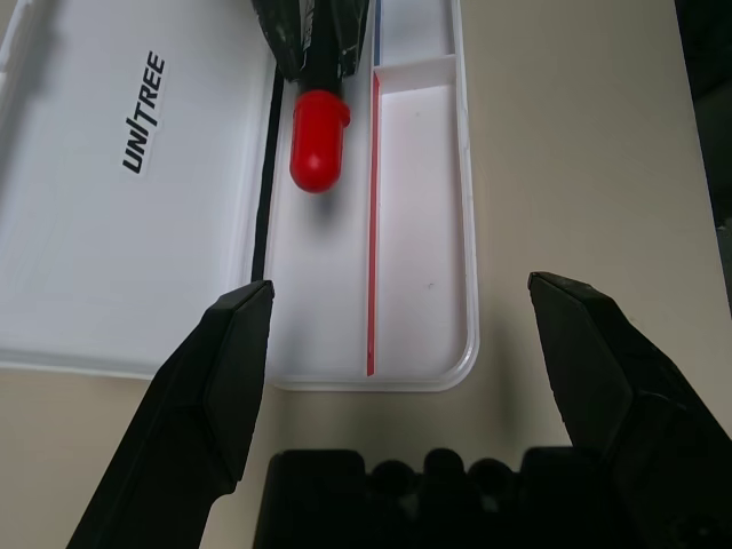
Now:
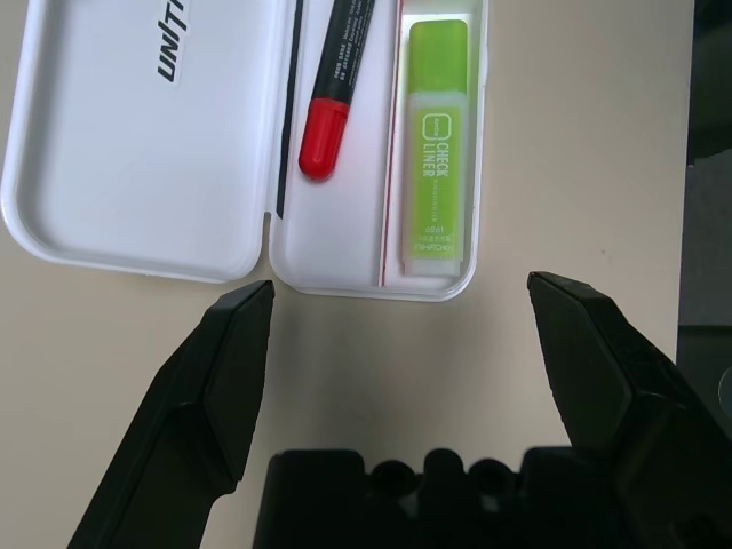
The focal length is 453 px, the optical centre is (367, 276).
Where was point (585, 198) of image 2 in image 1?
[597, 260]
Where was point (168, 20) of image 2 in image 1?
[137, 116]
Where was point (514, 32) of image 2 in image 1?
[495, 101]
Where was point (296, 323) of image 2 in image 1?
[281, 426]
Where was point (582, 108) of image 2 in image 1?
[579, 166]
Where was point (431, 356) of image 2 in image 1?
hidden
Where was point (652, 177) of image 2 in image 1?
[672, 230]
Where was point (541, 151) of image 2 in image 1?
[540, 214]
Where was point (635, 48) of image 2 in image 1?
[626, 102]
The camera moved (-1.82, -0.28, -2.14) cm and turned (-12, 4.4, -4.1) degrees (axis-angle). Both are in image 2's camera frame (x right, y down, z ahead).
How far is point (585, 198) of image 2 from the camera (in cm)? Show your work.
Same point in image 1: (597, 260)
Lens distortion: small
Corrected for the turn = (597, 260) rotated by (12, -4.4, 4.1) degrees = (564, 181)
Disparity in x = 564 − 585 = -21 px
Pixels from centre = 564 − 367 = 197 px
Depth = (focal length × move right − pixels from centre × move ahead) ÷ disparity = (453 × (-1.82) − 197 × (-2.14)) ÷ (-21) = (-824.46 − (-421.58)) ÷ (-21) = -402.88 ÷ (-21) = 19.2 cm
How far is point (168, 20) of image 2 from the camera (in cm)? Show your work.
Same point in image 1: (137, 116)
Lens distortion: small
Corrected for the turn = (137, 116) rotated by (12, -4.4, 4.1) degrees = (80, -33)
Disparity in x = 80 − 168 = -88 px
Pixels from centre = 80 − 367 = -287 px
Depth = (focal length × move right − pixels from centre × move ahead) ÷ disparity = (453 × (-1.82) − (-287) × (-2.14)) ÷ (-88) = (-824.46 − 614.18) ÷ (-88) = -1438.64 ÷ (-88) = 16.3 cm
